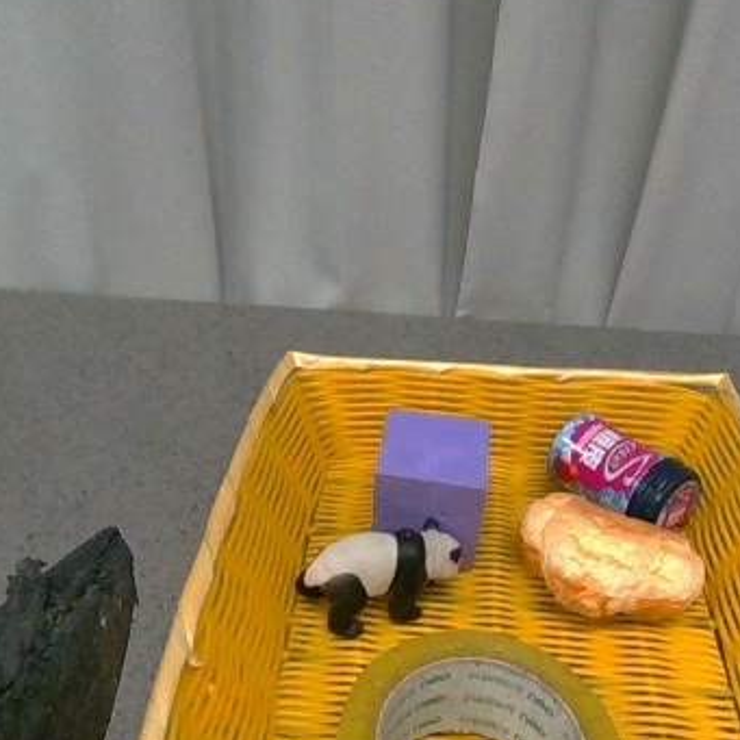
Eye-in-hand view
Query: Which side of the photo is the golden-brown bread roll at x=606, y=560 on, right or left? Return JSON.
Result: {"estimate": "right"}
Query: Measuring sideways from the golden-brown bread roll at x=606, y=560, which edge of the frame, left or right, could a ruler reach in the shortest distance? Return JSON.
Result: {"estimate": "right"}
